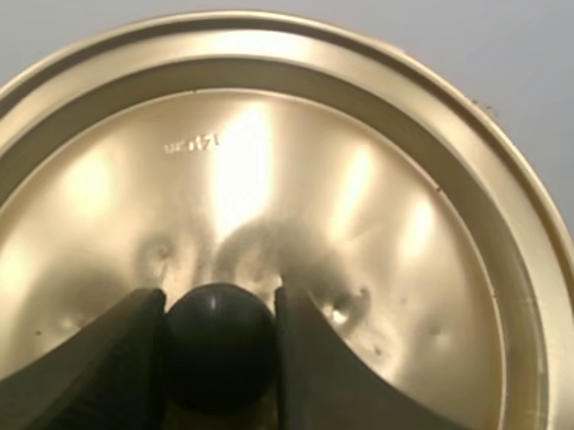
The distance between the camera and the point at 68,26 comes out to 34.8 cm.
Measured from the camera, the point at 516,65 is 35.8 cm away.
The point at 516,65 and the point at 68,26 sit about 27.9 cm from each other.
From where the picture was taken, the point at 505,74 is about 35.9 cm away.
Between the point at 483,56 and the point at 415,24, the distance is 4.7 cm.
